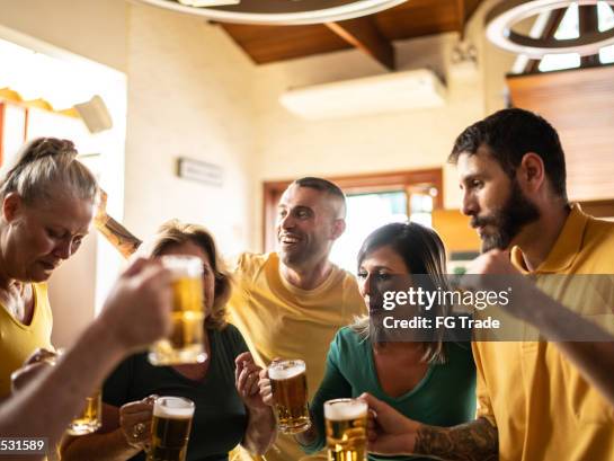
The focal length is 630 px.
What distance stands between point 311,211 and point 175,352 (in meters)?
1.23

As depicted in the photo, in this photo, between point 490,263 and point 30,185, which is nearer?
point 490,263

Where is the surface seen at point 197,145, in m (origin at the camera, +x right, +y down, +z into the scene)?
(-0.49, -0.38, 2.85)

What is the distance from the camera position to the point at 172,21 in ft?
8.50

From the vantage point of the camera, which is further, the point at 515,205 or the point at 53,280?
the point at 53,280

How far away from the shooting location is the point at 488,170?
1185mm

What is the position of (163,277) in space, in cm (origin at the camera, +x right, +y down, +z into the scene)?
(-14, 5, 63)

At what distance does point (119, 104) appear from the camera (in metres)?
1.83

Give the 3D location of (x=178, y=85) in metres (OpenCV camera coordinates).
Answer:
(-0.57, -0.64, 2.79)

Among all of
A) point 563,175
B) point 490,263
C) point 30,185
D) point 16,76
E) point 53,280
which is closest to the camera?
point 490,263

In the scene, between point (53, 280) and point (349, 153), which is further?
point (349, 153)

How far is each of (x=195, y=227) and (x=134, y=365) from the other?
13.3 inches

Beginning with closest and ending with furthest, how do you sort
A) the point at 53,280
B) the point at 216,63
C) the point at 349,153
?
the point at 53,280 → the point at 216,63 → the point at 349,153

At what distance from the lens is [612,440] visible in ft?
3.51

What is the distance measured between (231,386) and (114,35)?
1055 millimetres

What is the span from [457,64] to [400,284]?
6.17ft

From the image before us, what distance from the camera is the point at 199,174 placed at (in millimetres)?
2864

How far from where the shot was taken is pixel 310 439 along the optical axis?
127 centimetres

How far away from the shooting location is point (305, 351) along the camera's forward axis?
1.64m

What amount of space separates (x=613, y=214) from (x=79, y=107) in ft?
4.47

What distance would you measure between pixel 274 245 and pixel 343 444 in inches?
103

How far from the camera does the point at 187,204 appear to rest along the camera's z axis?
287cm

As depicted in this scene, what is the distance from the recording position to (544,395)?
45.2 inches
